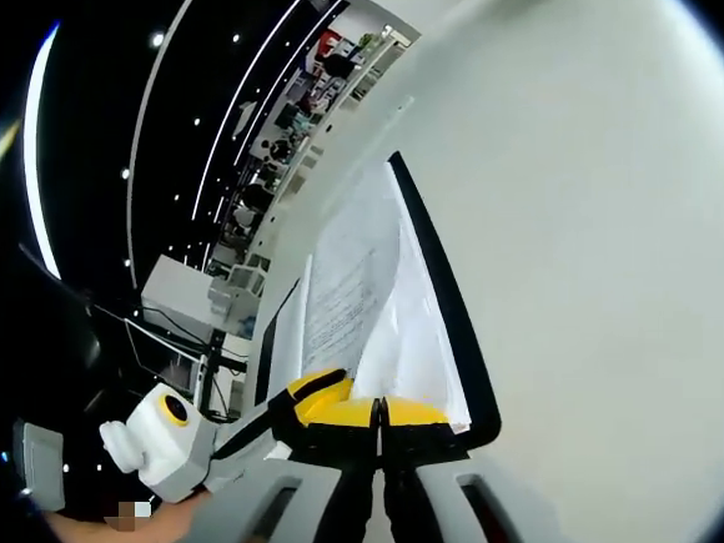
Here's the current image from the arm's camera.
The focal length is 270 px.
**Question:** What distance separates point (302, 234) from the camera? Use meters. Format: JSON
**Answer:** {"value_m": 0.631}

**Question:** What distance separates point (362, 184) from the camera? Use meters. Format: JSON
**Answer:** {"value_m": 0.381}

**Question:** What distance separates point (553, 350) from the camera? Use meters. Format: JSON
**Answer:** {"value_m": 0.085}

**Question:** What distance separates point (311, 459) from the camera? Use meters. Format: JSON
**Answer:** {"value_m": 0.062}

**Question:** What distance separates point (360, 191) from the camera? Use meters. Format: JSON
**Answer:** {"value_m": 0.374}

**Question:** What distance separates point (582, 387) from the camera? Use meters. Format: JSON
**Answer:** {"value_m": 0.067}

